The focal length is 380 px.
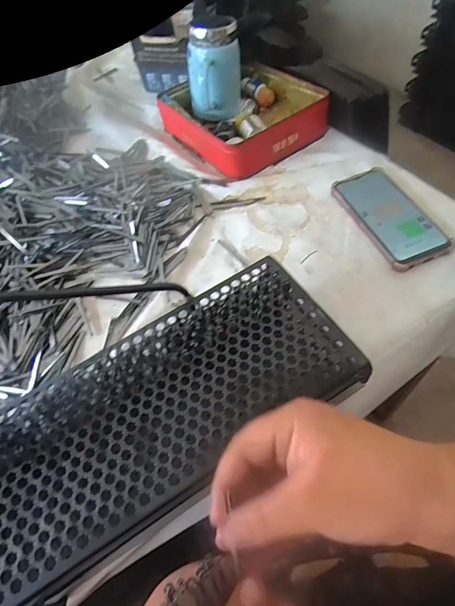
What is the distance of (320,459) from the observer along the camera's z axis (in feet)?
0.648

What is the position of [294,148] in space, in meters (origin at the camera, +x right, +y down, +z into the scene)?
(0.104, -0.241, 0.590)

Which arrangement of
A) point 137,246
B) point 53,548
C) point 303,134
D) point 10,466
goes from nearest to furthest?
1. point 53,548
2. point 10,466
3. point 137,246
4. point 303,134

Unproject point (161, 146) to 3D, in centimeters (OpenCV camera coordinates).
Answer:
(-10.8, -25.7, 62.1)

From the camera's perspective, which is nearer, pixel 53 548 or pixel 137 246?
pixel 53 548

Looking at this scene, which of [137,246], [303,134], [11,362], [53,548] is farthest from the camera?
[303,134]

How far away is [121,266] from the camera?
49.6 cm

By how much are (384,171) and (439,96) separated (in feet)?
3.649

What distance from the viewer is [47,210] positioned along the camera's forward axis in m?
0.544

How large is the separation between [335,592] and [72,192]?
0.561m

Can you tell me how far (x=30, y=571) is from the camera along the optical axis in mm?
254

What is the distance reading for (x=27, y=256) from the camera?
504 millimetres

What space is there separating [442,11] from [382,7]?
359 millimetres

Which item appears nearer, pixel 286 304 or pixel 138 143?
pixel 286 304

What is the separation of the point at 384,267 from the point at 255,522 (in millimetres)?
343

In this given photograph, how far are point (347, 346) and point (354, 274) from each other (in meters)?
0.158

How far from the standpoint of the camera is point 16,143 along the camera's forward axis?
65.0cm

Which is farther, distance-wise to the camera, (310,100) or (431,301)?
(310,100)

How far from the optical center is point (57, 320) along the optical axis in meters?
0.441

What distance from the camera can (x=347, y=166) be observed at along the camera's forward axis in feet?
1.836

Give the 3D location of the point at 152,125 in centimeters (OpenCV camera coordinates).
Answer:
(-13.9, -33.1, 70.3)

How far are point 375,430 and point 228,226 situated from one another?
36.0 cm

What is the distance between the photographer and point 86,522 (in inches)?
10.47
